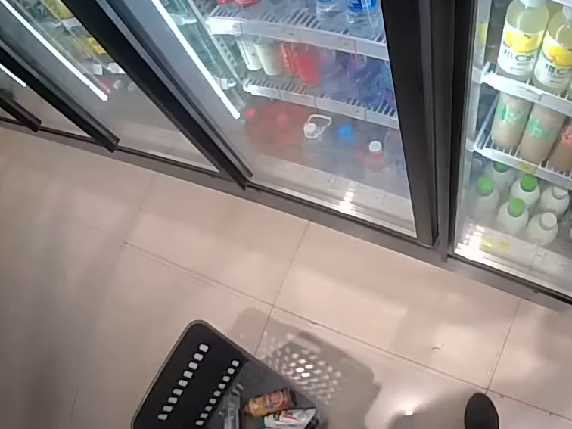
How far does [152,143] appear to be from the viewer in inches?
70.34

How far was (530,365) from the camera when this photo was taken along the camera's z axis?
1.327m

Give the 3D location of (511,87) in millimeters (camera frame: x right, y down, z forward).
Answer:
(376, -244, 742)

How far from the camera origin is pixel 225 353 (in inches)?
56.11

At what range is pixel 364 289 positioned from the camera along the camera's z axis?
1.612 m

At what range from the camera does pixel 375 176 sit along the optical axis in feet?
4.111

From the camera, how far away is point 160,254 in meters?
2.043

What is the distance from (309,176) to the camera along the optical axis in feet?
4.458

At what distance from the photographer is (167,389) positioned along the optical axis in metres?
1.249

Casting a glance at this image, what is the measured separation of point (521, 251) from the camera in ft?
3.944
